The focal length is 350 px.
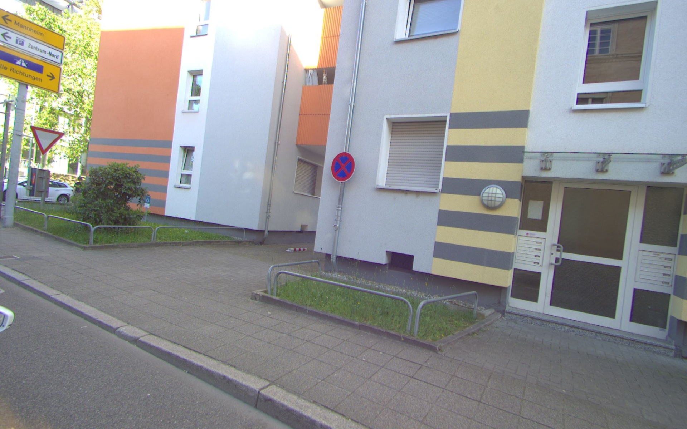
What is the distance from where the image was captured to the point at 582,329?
5.24 m

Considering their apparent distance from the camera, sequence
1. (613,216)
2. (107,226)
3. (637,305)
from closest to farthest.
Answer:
(637,305), (613,216), (107,226)

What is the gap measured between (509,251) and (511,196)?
87 cm

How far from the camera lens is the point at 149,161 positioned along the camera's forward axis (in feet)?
46.9

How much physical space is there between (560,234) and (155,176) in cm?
1396

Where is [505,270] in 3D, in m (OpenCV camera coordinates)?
(2.59, 0.72, 5.71)

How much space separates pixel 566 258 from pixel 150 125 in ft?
49.1

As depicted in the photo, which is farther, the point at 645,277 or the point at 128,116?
the point at 128,116

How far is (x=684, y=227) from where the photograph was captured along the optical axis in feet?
16.4

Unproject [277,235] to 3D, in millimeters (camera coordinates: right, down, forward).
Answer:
(-2527, 423, 13216)

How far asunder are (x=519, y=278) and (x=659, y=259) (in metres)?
1.87

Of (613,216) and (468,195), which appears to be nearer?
(468,195)

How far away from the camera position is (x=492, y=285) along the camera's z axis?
5.80 m

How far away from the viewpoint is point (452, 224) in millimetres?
6181

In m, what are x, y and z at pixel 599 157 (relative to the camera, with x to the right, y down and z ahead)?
(3.72, -0.94, 5.16)

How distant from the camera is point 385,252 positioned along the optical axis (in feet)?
22.2

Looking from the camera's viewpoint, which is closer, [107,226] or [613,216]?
[613,216]

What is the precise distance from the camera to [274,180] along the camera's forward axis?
12.4m

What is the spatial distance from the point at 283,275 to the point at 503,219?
4.39m

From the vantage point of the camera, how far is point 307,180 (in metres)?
14.9

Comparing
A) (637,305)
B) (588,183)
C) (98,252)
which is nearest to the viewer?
(637,305)

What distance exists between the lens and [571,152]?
5380mm

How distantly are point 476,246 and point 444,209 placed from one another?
0.82 meters
